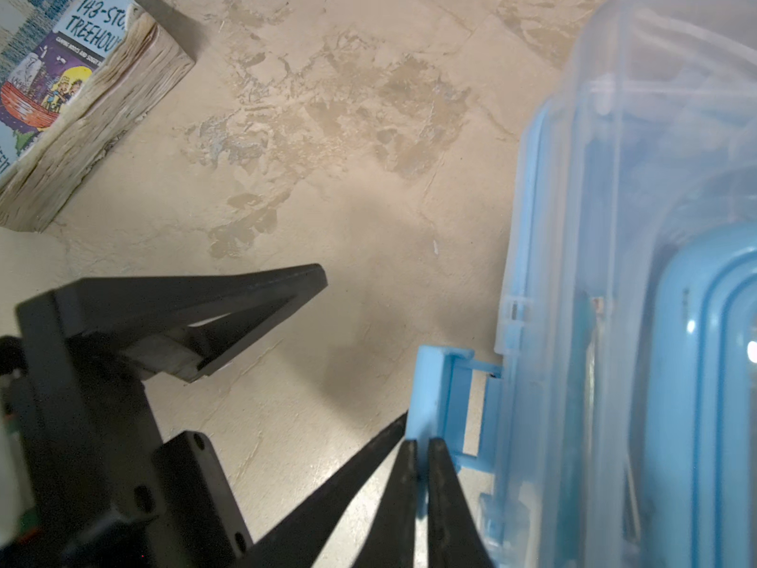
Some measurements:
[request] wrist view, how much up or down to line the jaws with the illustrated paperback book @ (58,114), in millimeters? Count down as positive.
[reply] -84
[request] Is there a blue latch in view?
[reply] Yes
